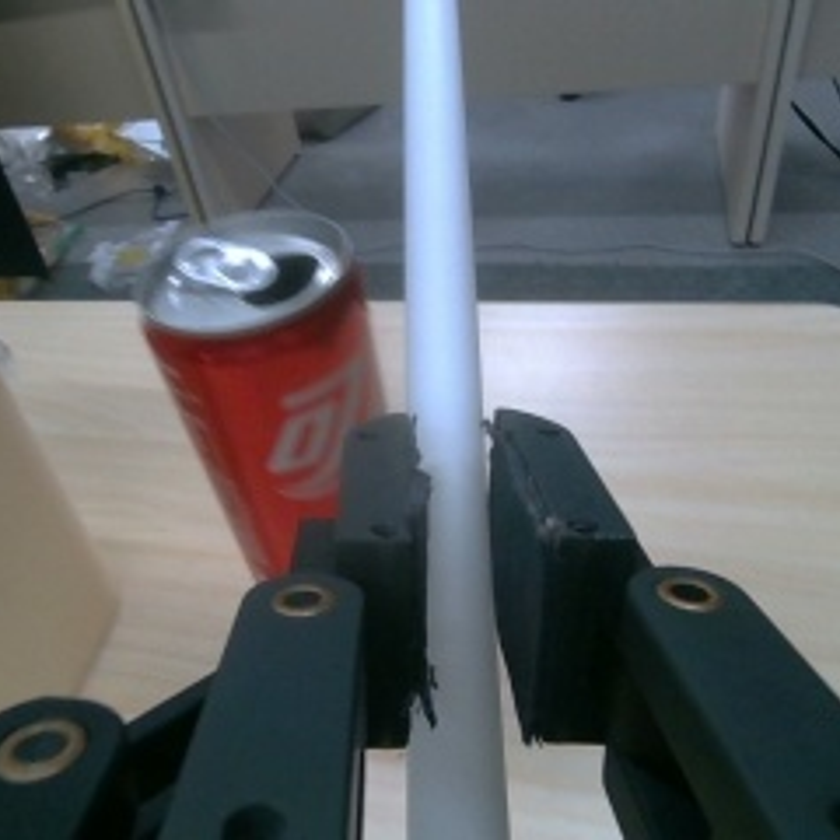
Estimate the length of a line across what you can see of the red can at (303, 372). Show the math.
Physical span ≈ 5.3 cm
Opposite edges: (185, 425), (374, 341)
Span in pixels = √((374 − 185)² + (425 − 341)²) = 207 px
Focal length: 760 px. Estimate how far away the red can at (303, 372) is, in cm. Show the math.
Distance = focal length × physical span / span in pixels = 760 × 5.3 / 207 = 19.5 cm
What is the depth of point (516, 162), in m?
1.948
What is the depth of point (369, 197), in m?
1.925
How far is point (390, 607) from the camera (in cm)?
7.6
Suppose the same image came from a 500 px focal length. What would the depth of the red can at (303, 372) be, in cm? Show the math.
Distance = focal length × physical span / span in pixels = 500 × 5.3 / 207 = 12.8 cm
